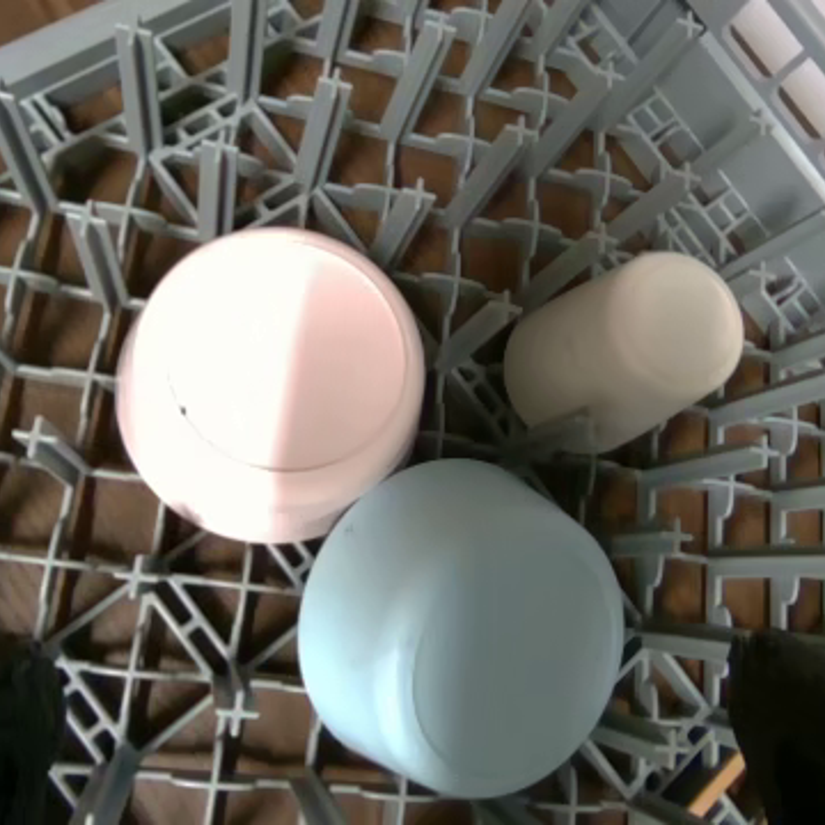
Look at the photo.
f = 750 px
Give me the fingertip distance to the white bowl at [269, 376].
16.4 cm.
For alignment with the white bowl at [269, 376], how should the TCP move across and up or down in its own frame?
Left: 3.8 cm and down: 2.6 cm.
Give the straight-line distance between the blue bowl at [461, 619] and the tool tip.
14.5 cm.
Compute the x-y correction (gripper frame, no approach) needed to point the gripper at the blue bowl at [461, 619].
Right: 2.5 cm and down: 8.9 cm.
